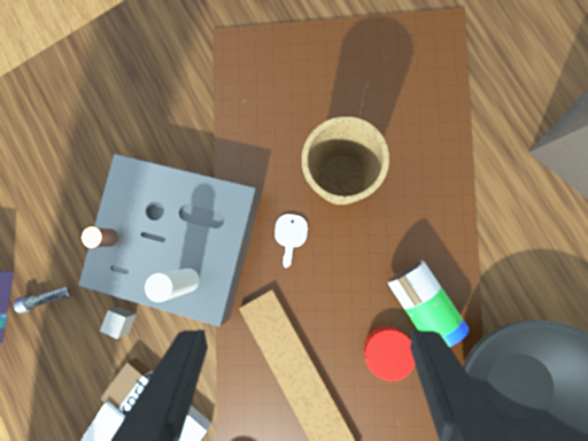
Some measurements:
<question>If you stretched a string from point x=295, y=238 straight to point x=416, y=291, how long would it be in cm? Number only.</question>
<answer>10.7</answer>
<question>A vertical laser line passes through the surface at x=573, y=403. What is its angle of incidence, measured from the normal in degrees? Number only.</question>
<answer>34</answer>
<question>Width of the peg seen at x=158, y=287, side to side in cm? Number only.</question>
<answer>1.9</answer>
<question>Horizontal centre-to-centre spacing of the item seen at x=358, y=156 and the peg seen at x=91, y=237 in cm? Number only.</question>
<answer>20.2</answer>
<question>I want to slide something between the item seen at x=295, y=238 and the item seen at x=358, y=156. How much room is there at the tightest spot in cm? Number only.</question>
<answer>2.6</answer>
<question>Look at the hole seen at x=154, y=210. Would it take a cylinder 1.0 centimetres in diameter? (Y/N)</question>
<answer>Y.</answer>
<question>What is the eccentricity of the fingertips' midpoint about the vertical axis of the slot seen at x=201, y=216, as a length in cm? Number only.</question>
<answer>11.1</answer>
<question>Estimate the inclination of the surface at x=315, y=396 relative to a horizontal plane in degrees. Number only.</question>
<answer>0</answer>
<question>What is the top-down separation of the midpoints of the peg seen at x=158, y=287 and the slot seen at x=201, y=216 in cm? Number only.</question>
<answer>5.3</answer>
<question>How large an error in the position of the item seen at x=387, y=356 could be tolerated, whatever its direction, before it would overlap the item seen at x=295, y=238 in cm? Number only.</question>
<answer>9.0</answer>
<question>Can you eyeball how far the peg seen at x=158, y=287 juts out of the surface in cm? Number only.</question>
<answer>5.1</answer>
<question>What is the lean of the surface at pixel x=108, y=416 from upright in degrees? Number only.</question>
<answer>79</answer>
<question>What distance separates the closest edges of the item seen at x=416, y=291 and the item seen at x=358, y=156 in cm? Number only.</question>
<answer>6.8</answer>
